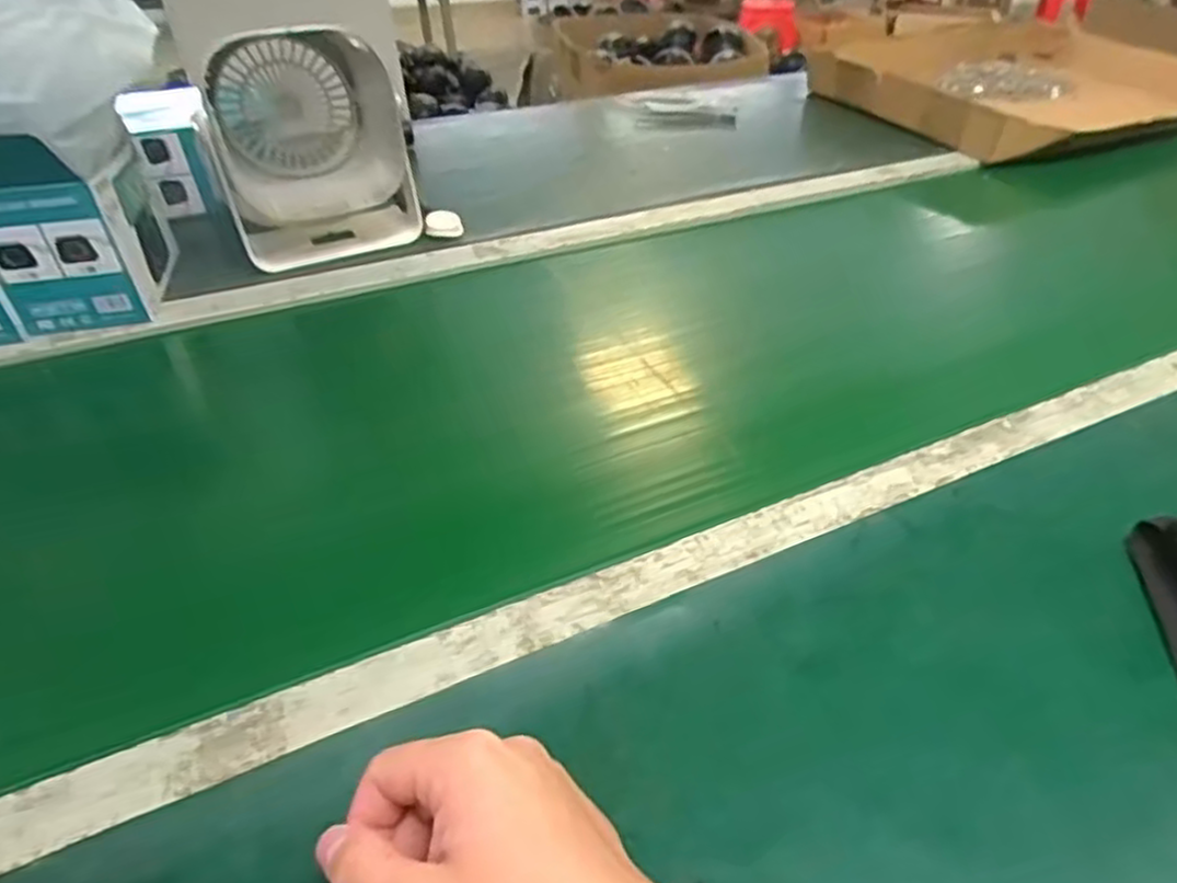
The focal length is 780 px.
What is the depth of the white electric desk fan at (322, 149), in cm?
69.9
